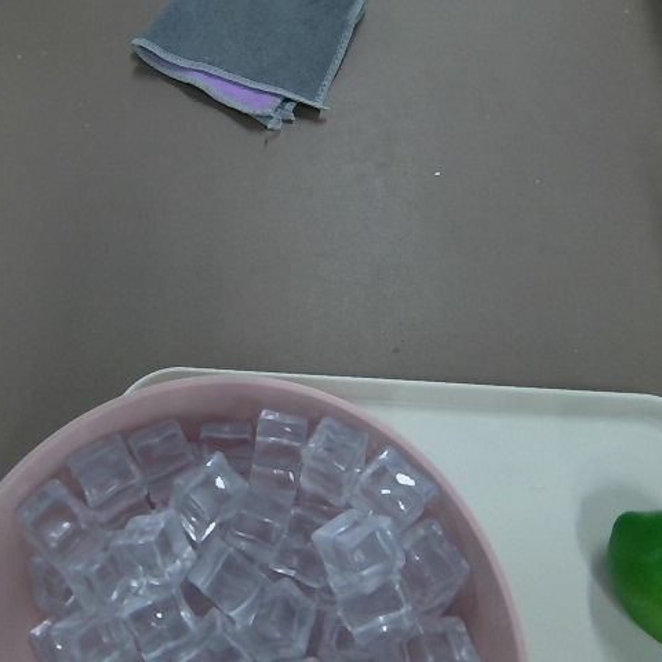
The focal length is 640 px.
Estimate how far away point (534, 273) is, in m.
0.373
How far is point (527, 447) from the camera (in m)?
0.332
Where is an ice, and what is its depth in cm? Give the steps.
Pixel: (393, 488)
Endpoints: (364, 469), (418, 515)
Span in the image = √((418 − 364)² + (515 − 469)²) = 71 px
Real span ≈ 2.5 cm
Depth = focal length × real span / span in the image = 640 × 2.5 / 71 = 22.5 cm
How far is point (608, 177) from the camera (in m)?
0.399
